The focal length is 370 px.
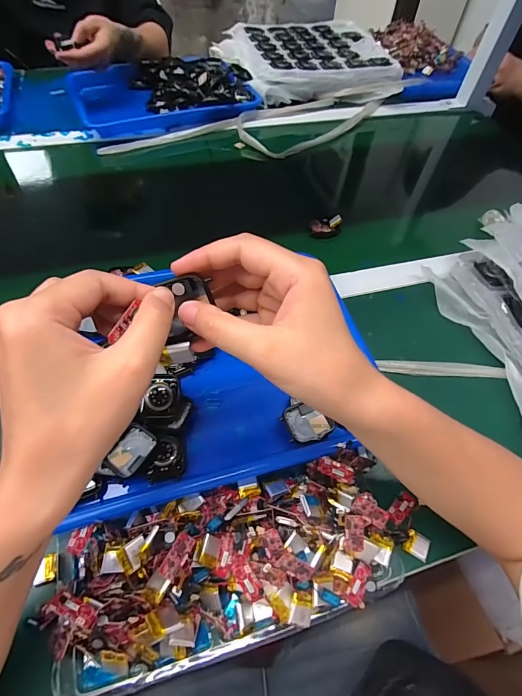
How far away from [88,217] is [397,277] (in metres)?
0.950

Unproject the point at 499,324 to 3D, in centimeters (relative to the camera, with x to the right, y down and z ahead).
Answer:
(27.3, -2.7, 42.2)

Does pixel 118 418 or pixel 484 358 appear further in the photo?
pixel 484 358

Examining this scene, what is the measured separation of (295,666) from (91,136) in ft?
2.736

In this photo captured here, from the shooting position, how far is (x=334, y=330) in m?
0.196

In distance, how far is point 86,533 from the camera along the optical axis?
28.1 centimetres

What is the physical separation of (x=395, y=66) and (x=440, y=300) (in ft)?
1.856

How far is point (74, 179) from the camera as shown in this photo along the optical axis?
3.245ft

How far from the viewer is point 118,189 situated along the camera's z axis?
111.2 cm

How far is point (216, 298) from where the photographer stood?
9.11 inches

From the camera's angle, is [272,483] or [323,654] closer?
[272,483]

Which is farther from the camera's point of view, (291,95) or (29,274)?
(29,274)

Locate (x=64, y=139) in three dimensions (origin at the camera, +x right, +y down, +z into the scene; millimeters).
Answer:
(-342, -363, 641)

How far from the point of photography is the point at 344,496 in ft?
1.027

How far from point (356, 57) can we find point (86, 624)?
969 millimetres

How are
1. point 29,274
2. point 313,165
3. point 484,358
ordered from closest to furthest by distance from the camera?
point 484,358, point 29,274, point 313,165

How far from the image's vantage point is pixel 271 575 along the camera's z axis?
0.268 meters

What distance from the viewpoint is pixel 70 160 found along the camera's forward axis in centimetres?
96.7

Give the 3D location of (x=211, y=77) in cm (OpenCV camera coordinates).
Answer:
(-9.2, -50.6, 68.9)

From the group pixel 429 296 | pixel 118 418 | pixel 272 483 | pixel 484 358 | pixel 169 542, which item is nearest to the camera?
pixel 118 418

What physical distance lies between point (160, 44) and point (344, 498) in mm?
976

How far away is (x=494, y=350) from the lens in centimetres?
41.2

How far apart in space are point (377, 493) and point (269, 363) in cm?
21.8
